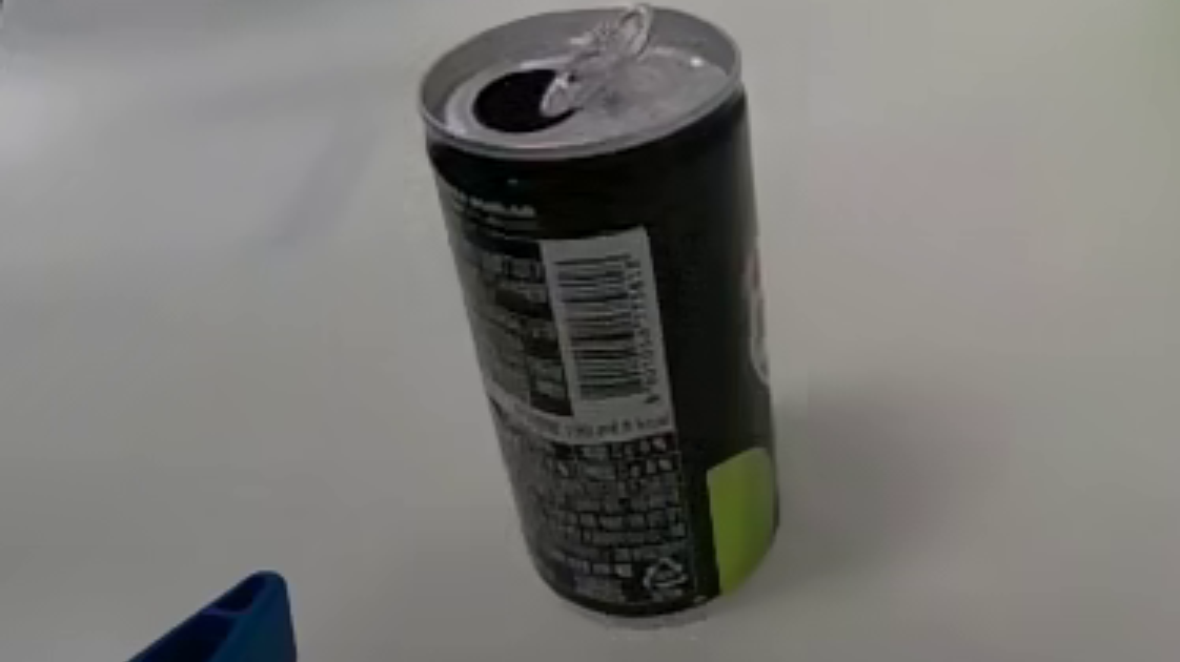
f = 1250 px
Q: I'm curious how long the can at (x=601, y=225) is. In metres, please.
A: ~0.111 m
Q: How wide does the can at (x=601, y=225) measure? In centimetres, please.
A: ~4.8 cm
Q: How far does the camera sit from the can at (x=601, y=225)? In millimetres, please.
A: ~185 mm
